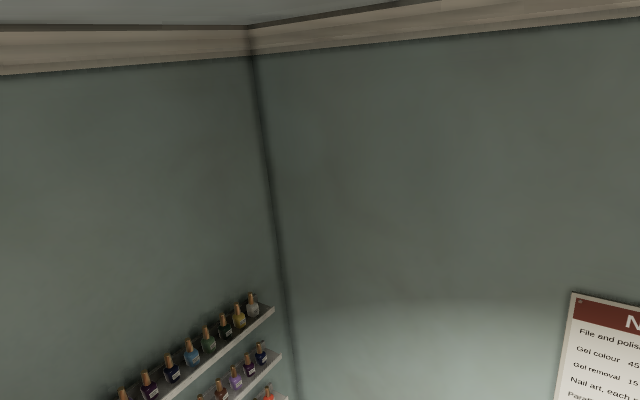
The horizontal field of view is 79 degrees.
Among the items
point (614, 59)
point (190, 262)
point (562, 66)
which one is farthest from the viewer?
point (190, 262)

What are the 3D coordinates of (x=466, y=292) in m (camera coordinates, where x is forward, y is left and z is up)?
(0.981, -0.372, -0.235)

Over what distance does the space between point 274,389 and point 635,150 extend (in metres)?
1.312

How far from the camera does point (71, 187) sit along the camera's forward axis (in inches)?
30.40

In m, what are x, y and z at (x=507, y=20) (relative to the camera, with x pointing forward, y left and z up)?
(0.725, -0.352, 0.337)

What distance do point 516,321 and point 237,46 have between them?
1.001m

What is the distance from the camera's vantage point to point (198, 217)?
1041mm

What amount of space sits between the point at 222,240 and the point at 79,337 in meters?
0.416

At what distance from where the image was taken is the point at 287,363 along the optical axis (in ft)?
4.863

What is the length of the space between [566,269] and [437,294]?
1.031ft

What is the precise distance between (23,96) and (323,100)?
642 mm

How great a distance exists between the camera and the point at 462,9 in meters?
0.748

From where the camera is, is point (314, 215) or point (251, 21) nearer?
point (251, 21)

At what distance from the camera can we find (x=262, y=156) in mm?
1213

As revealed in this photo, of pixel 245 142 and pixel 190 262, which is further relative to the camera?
pixel 245 142

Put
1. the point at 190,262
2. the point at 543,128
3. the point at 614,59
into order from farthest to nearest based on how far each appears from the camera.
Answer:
the point at 190,262, the point at 543,128, the point at 614,59

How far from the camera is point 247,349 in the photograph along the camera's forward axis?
4.196ft

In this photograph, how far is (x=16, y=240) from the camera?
27.88 inches

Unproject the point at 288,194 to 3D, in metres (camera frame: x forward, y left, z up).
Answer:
(1.221, 0.100, 0.017)

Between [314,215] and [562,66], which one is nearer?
[562,66]

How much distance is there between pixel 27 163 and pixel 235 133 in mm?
513

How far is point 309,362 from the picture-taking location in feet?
4.788

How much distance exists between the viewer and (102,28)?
0.731m
